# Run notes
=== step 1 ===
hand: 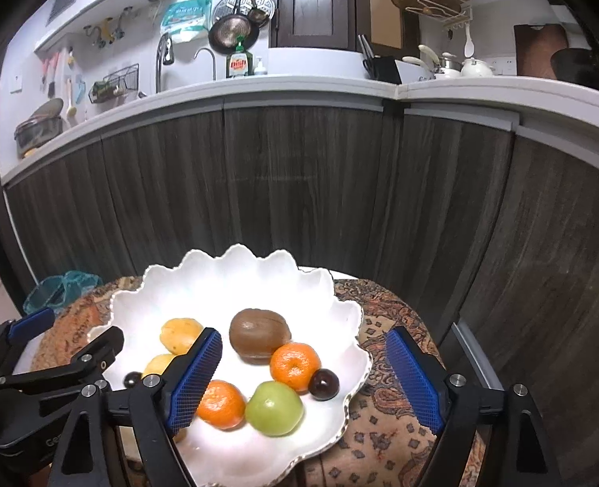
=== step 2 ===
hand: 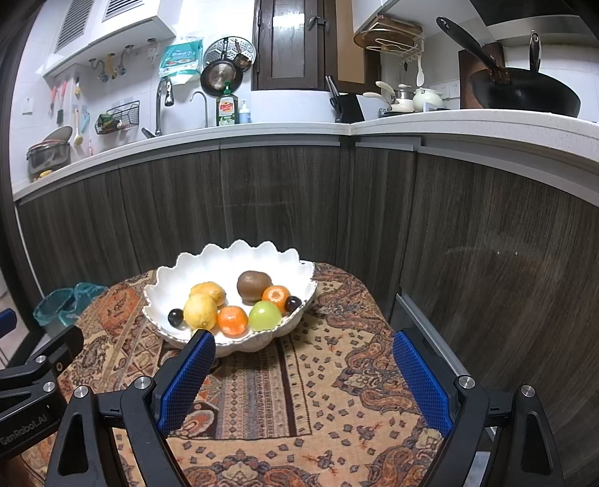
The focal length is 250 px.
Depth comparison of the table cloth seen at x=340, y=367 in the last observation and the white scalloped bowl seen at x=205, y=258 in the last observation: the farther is the white scalloped bowl.
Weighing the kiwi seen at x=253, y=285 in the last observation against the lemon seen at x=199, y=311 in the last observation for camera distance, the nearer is the lemon.
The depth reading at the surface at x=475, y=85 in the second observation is 40.2 cm.
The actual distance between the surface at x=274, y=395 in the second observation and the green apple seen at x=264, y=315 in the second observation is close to 11.3 cm.
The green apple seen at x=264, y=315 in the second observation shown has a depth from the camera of 32.8 cm.
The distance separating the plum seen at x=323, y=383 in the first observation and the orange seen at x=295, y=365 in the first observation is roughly 3.1 cm.
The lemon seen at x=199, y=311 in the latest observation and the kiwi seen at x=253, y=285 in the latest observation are 10.2 cm apart.
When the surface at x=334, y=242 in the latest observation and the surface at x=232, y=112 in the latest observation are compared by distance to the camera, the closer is the surface at x=334, y=242 in the latest observation.
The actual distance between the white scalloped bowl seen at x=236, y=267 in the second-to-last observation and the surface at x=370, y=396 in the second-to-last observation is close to 22.5 cm.
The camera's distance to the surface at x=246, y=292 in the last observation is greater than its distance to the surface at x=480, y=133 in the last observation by 15.1 cm.
